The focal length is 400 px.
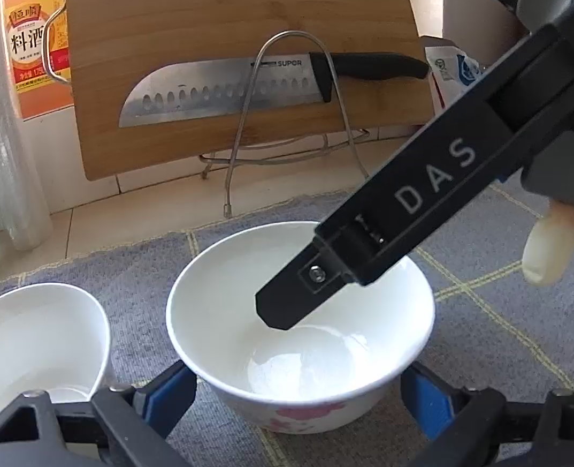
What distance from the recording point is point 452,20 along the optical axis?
47.2 centimetres

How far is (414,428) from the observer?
16.0cm

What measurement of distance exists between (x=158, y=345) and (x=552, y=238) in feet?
0.678

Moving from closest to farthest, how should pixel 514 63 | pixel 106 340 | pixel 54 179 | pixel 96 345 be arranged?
pixel 514 63 < pixel 106 340 < pixel 96 345 < pixel 54 179

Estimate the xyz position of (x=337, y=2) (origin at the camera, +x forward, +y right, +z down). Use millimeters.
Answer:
(357, 49, -237)

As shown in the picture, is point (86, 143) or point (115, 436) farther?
point (86, 143)

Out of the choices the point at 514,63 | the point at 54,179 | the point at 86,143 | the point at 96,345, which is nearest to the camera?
the point at 514,63

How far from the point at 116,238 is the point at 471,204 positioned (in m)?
0.323

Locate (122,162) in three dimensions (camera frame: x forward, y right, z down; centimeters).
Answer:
(30.7, -13.6, -6.0)

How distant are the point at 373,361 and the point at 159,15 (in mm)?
321

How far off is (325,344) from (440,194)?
110 millimetres

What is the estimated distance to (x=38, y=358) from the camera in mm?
174

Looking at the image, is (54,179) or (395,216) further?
(54,179)

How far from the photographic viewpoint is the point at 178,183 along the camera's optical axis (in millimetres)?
413

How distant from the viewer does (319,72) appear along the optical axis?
34.4cm

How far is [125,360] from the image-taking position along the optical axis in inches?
8.05

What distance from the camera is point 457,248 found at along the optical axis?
0.937ft

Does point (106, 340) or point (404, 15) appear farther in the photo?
point (404, 15)

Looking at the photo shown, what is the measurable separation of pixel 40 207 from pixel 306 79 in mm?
276

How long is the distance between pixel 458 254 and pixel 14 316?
0.960 feet

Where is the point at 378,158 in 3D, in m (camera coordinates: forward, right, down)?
(0.450, 0.105, -0.088)

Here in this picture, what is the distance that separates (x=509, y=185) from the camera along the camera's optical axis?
0.385 metres

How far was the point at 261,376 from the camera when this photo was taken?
16.3 cm
